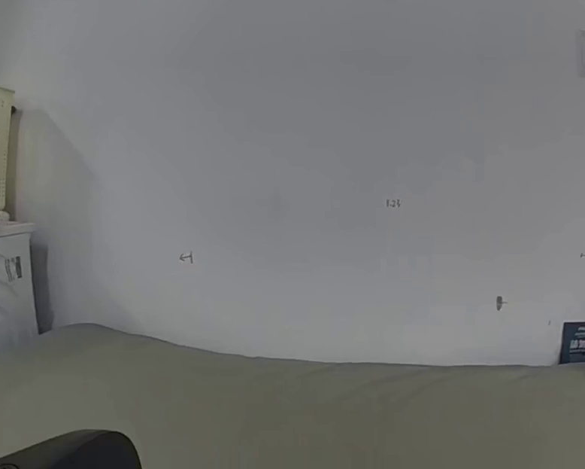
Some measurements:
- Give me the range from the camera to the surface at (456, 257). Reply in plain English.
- That's 45.8 inches.
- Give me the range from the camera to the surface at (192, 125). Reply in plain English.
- That's 52.0 inches.
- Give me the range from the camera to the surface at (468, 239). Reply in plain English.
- That's 45.3 inches.
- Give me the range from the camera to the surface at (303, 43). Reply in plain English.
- That's 47.9 inches.
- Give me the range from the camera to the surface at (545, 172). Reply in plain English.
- That's 42.6 inches.
